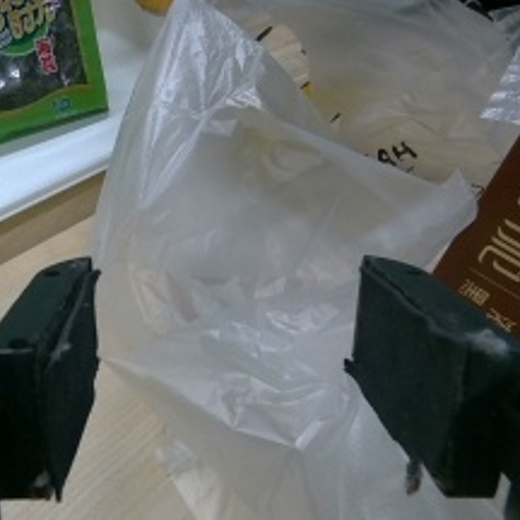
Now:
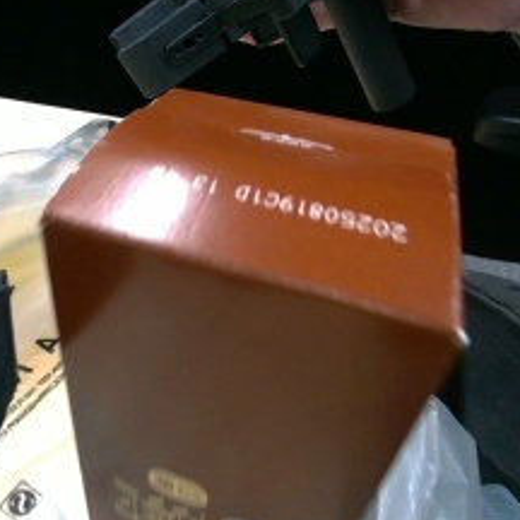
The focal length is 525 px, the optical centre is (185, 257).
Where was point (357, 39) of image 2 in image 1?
out of view
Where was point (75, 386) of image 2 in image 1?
out of view
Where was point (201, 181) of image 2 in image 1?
out of view
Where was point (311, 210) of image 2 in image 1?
out of view
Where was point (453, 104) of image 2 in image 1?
out of view
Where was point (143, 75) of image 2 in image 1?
out of view
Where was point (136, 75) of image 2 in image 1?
out of view
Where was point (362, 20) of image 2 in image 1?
out of view
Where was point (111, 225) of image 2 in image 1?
out of view
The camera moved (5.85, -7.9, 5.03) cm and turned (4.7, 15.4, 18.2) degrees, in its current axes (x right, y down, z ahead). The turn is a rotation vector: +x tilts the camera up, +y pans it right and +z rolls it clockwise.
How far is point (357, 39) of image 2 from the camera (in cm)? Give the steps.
Match in image 1: out of view, so can't triangulate
Depth by eye ≈ 25.2 cm
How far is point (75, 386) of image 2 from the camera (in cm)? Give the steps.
Match in image 1: out of view, so can't triangulate
Depth by eye ≈ 9.0 cm
